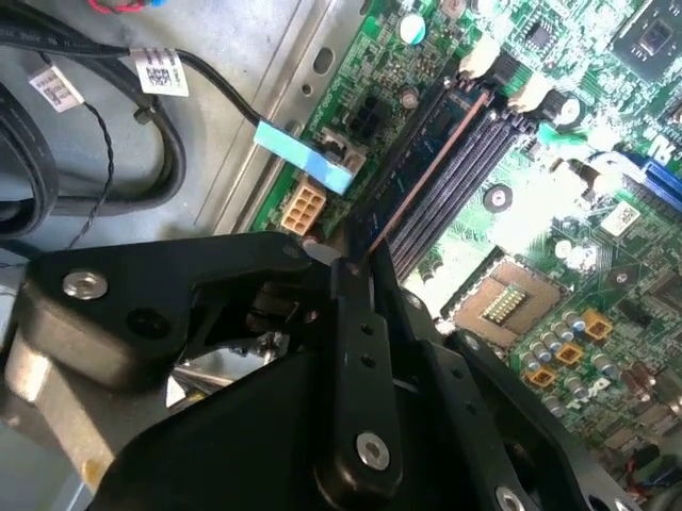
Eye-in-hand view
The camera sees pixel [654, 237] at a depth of 18.0 centimetres.
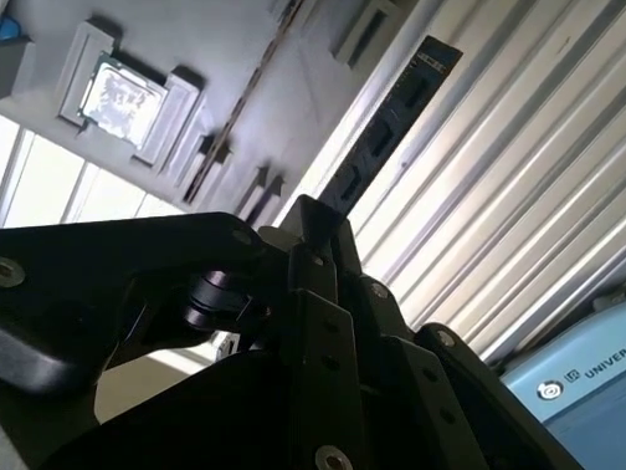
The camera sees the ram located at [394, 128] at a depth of 13.6 centimetres.
